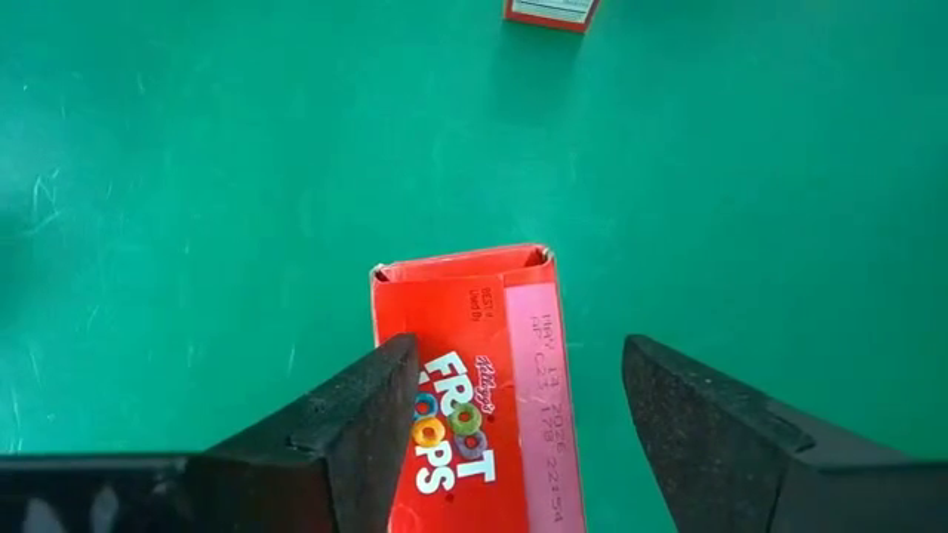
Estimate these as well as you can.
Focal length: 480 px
Aligning the fingers with the red cereal box located at 489,478, as seen in the wrist camera, takes a vertical move of 0.9 in down.
The lateral offset of the red cereal box located at 489,478 from the gripper fingertips is 0.3 in left.
